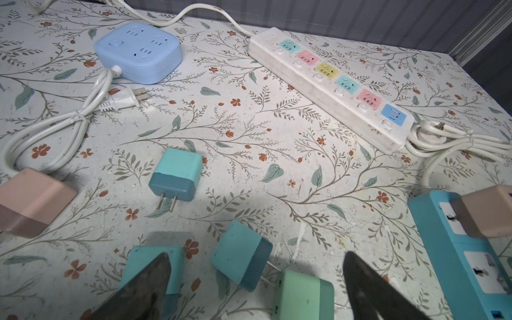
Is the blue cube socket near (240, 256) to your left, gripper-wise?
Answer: yes
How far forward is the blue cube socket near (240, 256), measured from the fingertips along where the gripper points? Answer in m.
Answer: 0.043 m
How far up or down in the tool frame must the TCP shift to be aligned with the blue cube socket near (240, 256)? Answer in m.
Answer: down by 0.051 m
